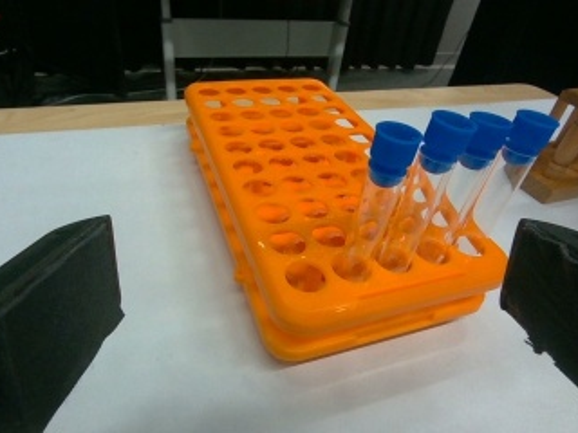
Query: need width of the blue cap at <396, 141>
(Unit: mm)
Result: 14 mm
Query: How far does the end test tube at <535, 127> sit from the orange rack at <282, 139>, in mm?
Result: 149 mm
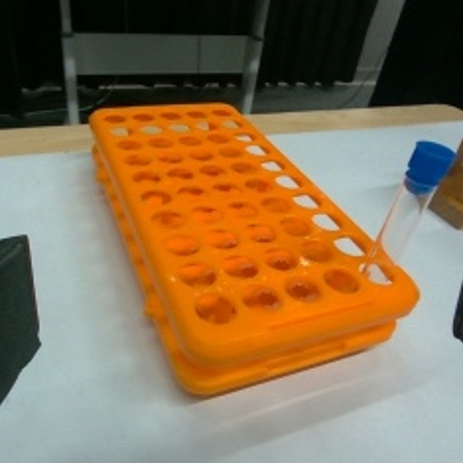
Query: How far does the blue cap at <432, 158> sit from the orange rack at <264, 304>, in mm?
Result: 95 mm
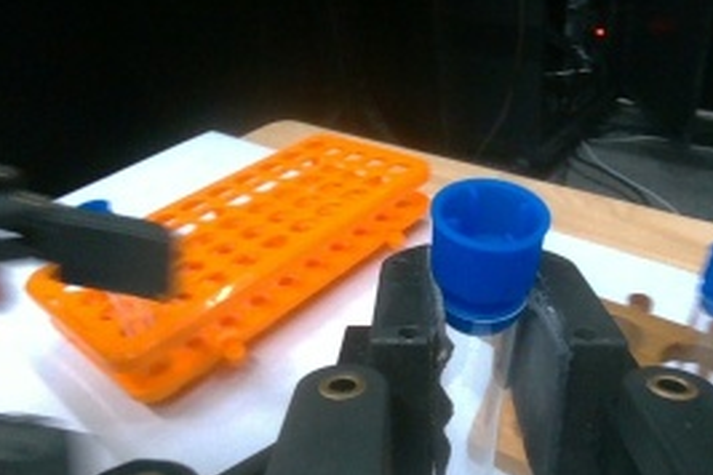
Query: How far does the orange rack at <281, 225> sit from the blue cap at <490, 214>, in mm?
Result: 295 mm
